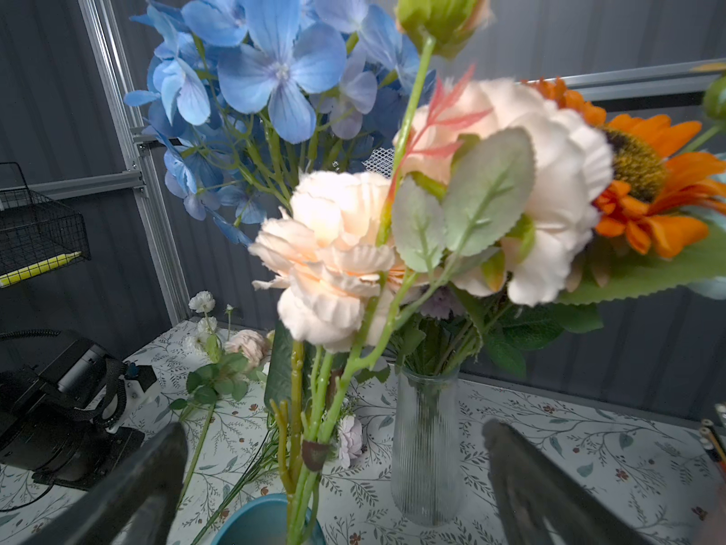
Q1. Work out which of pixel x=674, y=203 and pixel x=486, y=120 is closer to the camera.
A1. pixel x=486, y=120

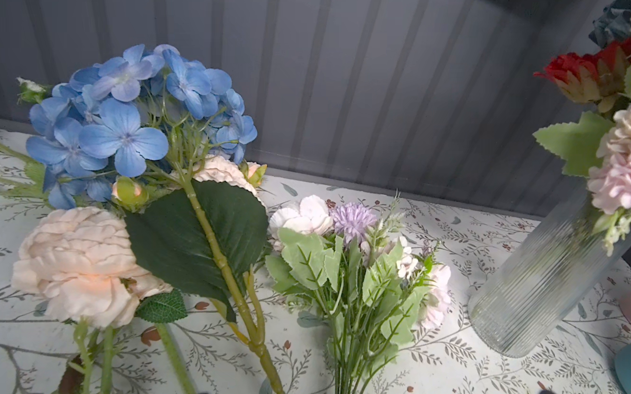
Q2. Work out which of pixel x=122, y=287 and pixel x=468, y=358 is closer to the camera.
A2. pixel x=122, y=287

